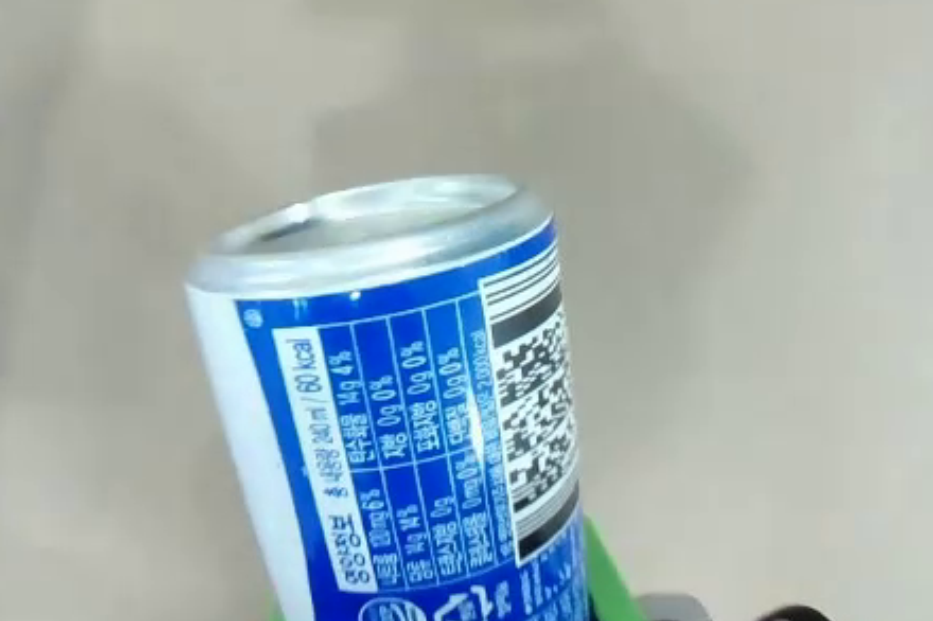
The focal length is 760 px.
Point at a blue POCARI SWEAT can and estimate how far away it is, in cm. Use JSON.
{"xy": [382, 321], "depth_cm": 8.3}
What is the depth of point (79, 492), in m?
0.252
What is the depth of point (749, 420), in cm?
24.0
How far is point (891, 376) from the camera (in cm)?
23.4
